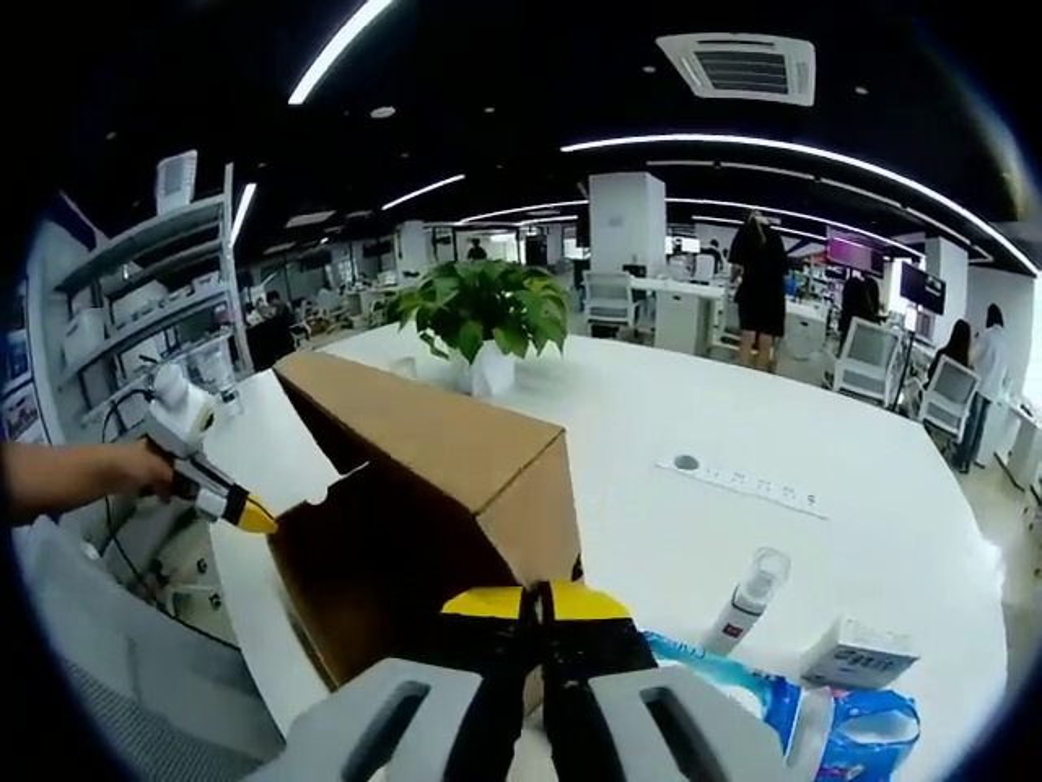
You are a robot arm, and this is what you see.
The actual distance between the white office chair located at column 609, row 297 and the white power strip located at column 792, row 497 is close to 3.068 meters.
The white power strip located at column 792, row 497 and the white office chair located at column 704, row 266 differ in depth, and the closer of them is the white power strip.
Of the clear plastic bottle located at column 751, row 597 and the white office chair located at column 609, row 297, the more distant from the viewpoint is the white office chair.
